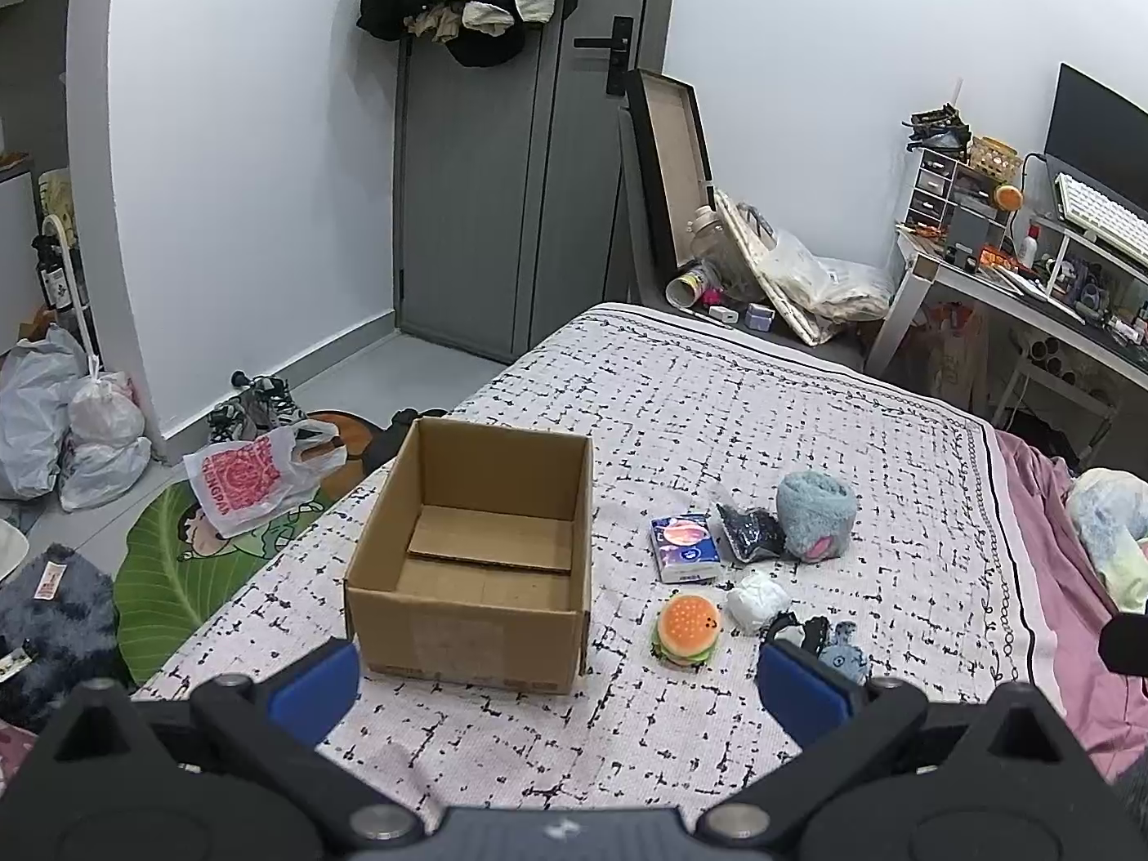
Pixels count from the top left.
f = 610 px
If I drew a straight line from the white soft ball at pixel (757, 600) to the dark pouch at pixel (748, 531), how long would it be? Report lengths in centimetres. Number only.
8.2
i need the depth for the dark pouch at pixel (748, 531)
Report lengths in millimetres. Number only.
536
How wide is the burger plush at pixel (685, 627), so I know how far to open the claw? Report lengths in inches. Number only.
1.9
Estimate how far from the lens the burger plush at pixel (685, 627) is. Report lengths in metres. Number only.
0.456
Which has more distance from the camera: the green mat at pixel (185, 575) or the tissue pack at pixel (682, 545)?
green mat
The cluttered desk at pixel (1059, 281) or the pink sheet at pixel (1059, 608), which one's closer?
pink sheet
